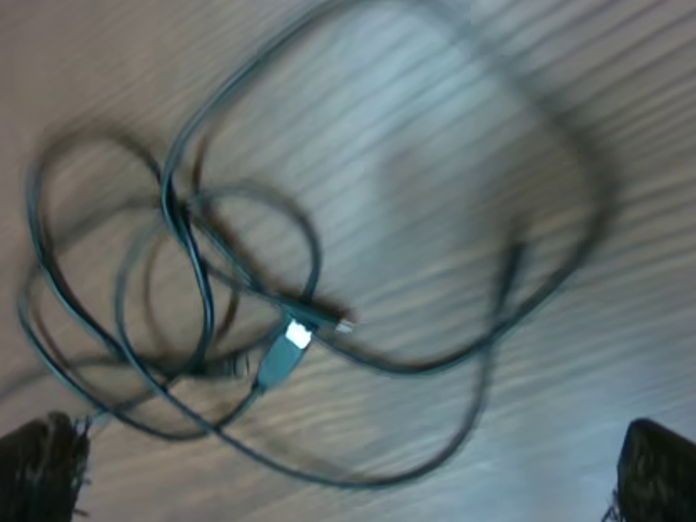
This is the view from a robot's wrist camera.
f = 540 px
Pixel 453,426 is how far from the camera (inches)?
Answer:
approx. 11.1 inches
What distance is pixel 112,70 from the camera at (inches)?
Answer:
approx. 10.7 inches
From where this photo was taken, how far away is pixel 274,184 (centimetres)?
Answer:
approx. 26.8 centimetres
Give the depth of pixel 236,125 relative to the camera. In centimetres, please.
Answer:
approx. 26.5 centimetres
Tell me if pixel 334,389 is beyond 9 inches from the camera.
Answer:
yep
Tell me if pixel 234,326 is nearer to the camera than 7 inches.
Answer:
nope
